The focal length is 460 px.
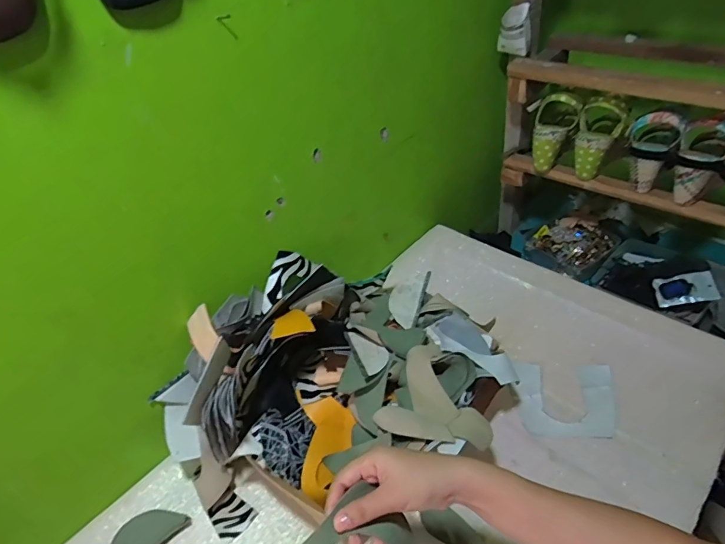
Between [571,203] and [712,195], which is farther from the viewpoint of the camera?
[571,203]

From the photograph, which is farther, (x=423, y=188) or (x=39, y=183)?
(x=423, y=188)

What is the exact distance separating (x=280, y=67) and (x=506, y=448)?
1.939ft

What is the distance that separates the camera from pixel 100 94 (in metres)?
0.46

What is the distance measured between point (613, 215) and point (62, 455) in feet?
3.99

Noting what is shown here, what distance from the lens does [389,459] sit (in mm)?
400

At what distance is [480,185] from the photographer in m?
1.07

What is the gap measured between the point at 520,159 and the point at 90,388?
2.807 ft

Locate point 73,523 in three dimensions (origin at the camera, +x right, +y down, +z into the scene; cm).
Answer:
(-36.9, 32.1, 59.7)

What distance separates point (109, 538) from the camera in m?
0.61

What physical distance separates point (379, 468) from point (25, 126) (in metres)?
0.44

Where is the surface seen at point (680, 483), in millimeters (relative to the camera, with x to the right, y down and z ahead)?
(393, 261, 557)

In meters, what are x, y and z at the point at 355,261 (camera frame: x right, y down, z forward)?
(-0.012, -0.019, 0.873)

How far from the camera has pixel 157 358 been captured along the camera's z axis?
63.0 cm

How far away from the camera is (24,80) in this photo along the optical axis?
41.5 centimetres

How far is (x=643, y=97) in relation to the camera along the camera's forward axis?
741 millimetres

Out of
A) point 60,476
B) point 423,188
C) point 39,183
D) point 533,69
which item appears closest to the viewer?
point 39,183

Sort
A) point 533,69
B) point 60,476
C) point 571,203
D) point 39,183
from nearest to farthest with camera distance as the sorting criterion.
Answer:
point 39,183 < point 60,476 < point 533,69 < point 571,203

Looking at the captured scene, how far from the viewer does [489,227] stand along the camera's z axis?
1.15 meters

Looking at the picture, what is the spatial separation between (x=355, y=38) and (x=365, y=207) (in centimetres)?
26.9

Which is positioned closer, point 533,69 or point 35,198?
point 35,198

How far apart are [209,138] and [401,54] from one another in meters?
0.38

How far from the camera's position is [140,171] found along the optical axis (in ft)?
1.71
